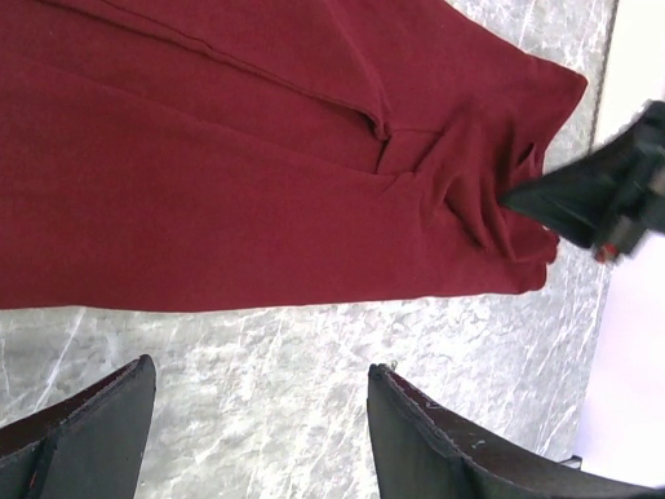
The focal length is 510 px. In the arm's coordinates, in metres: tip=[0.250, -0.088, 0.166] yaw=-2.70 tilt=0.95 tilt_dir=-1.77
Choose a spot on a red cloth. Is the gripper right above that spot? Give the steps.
Red cloth: pixel (114, 154)
Spot straight below the gripper: (85, 307)
Gap right in the image ≈ 0.018 m
Gap up in the image ≈ 0.079 m
Image right, in the arm's axes = (cos(yaw), sin(yaw)) = (cos(-2.70), sin(-2.70)) = (-0.904, -0.427)
Image up, in the arm's axes = (-sin(yaw), cos(yaw)) = (0.427, -0.904)
Move = gap right × image right + gap up × image up = 0.018 × (-0.904, -0.427) + 0.079 × (0.427, -0.904) = (0.017, -0.079) m
New position = tip + move = (0.250, -0.088) + (0.017, -0.079) = (0.267, -0.167) m
Distance to move = √(0.017² + (-0.079)²) = 0.081 m
Lined up (within 0.02 m)? 0.081 ≥ 0.02, so no
